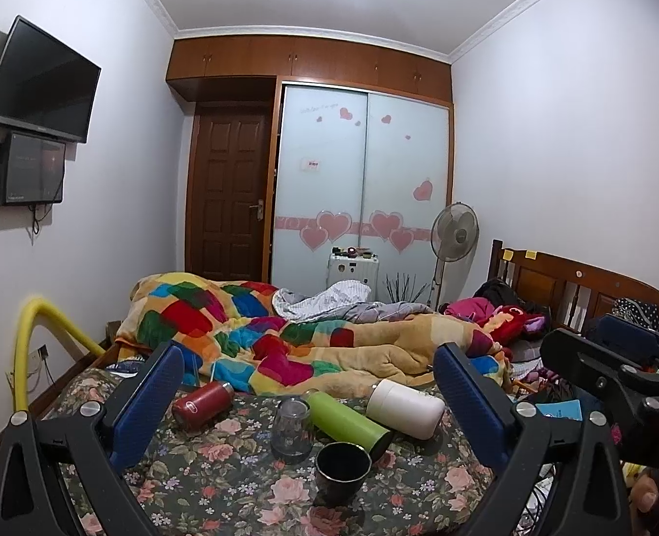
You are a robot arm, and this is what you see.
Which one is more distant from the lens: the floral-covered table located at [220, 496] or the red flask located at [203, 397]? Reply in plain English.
The red flask is the farther one.

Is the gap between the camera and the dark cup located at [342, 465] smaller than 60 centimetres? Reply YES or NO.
YES

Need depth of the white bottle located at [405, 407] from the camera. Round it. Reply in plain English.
It's about 47 centimetres away.

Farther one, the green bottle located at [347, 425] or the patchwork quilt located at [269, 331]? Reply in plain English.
The farther one is the patchwork quilt.

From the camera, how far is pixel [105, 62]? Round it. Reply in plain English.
Close to 105 centimetres.

